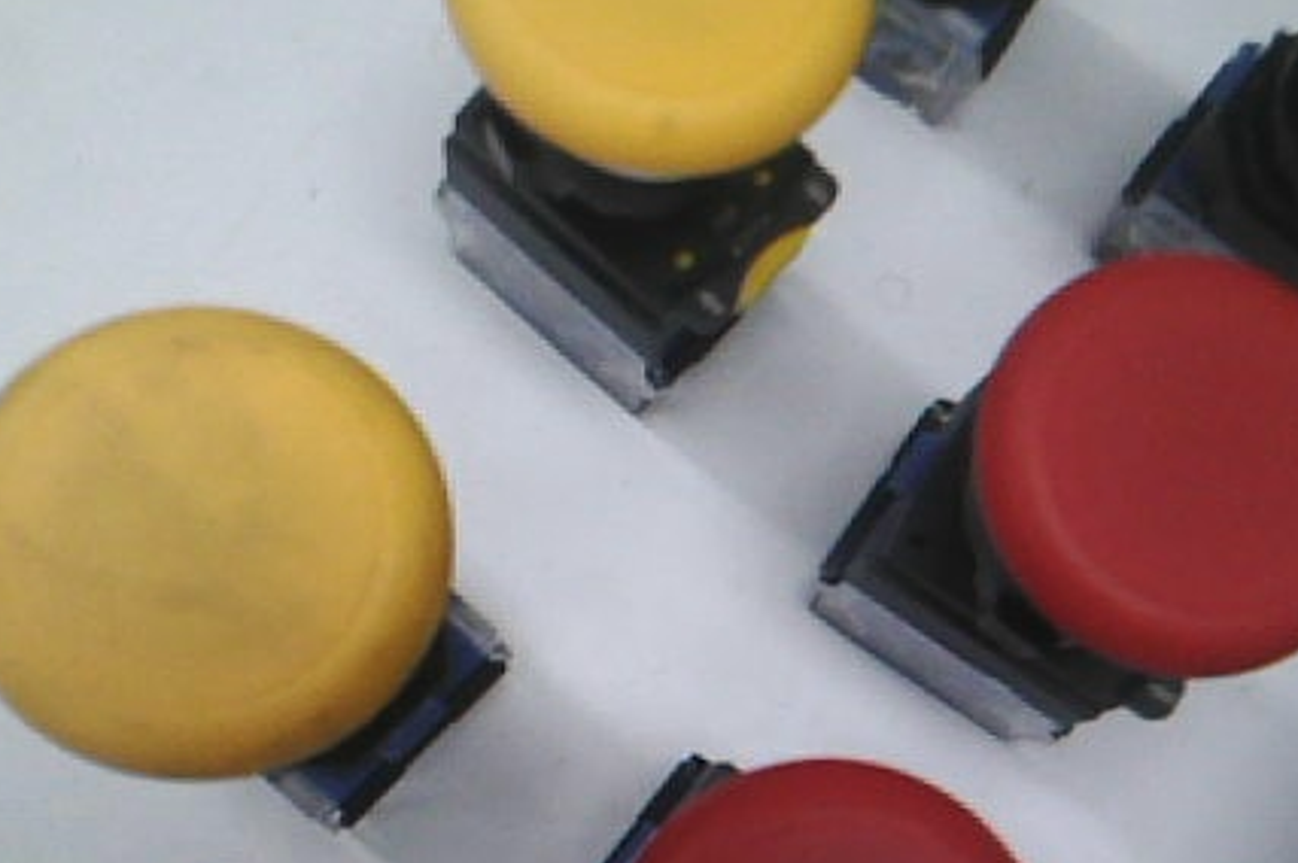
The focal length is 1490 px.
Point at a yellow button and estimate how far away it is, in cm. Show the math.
Pixel: (202, 530)
Endpoints: (199, 308), (199, 776)
Span in pixels = 776 - 308 = 468 px
Real span: about 3.7 cm
Distance from the camera = focal length * real span / span in pixels = 1490 * 3.7 / 468 = 11.8 cm
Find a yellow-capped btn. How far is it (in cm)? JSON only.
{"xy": [633, 174], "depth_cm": 13.2}
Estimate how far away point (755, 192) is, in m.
0.17
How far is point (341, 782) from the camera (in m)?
0.17
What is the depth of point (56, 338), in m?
0.19
